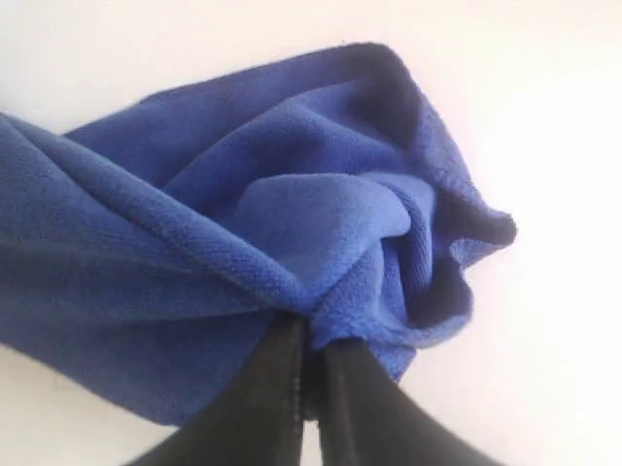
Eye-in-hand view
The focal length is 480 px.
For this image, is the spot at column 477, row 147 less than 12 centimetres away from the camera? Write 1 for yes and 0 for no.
0
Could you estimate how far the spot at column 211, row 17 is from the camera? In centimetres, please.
25.1 centimetres.
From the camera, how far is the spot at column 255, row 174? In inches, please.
8.5 inches.
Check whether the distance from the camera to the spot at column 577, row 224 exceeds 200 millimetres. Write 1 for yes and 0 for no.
1
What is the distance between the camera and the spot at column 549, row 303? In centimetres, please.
25.6 centimetres.
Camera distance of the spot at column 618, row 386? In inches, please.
10.1 inches.
